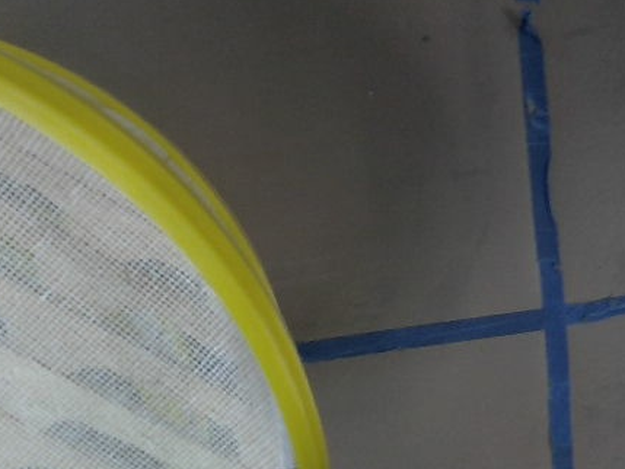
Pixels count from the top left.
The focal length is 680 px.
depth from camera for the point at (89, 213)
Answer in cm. 15.0
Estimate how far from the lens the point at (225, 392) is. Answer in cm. 15.9
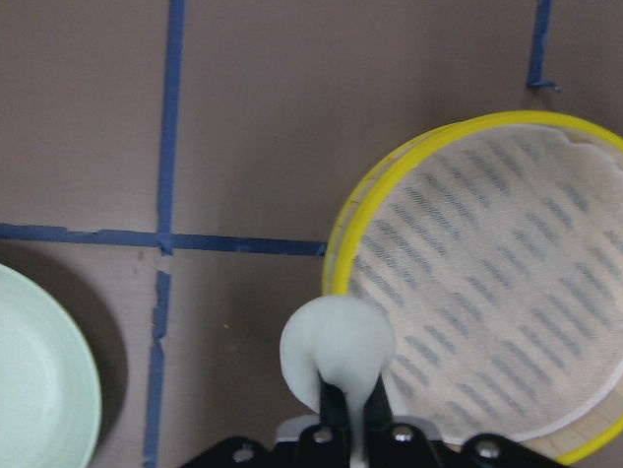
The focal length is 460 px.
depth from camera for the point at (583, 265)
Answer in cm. 30.5
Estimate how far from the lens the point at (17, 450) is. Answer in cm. 31.4
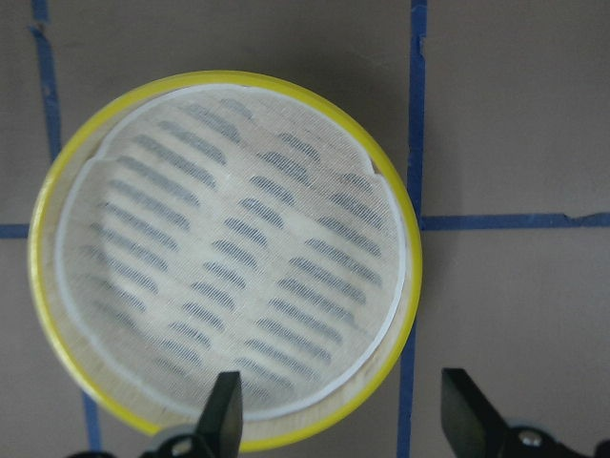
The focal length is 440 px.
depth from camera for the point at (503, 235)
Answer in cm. 30.2
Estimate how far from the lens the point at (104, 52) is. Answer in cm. 28.2
